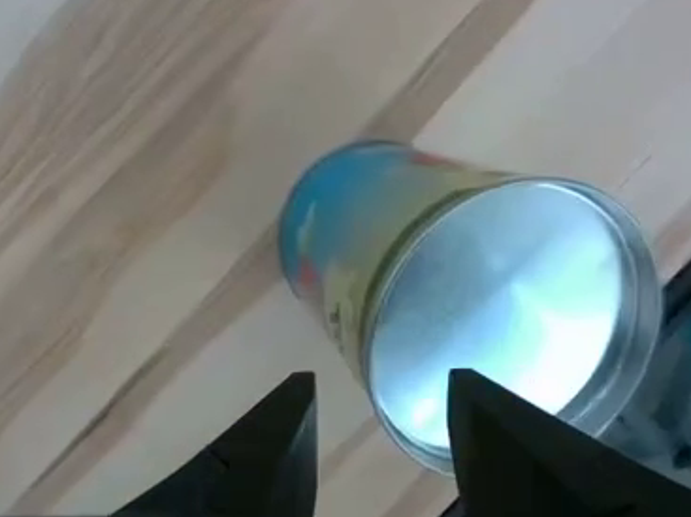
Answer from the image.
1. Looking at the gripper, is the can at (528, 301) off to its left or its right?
right
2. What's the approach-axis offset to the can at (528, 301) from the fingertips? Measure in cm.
2.6
